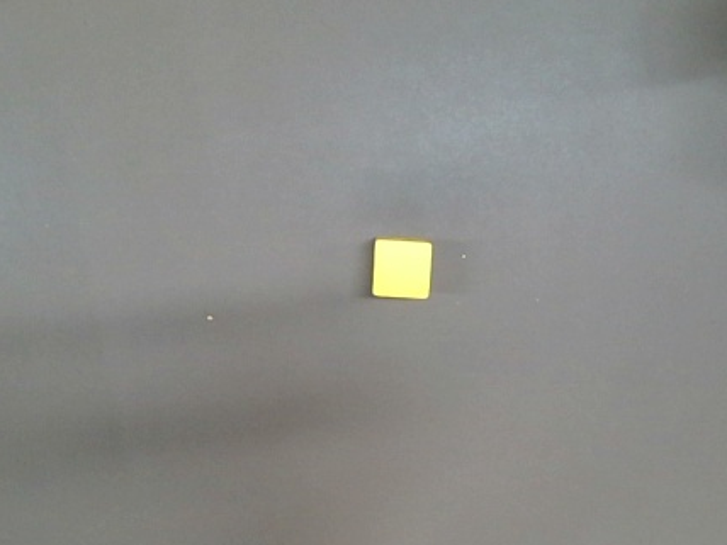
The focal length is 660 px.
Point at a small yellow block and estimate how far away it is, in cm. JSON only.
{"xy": [401, 258], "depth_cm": 56.9}
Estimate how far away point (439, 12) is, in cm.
56.9
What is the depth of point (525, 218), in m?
0.608
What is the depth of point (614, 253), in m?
0.614
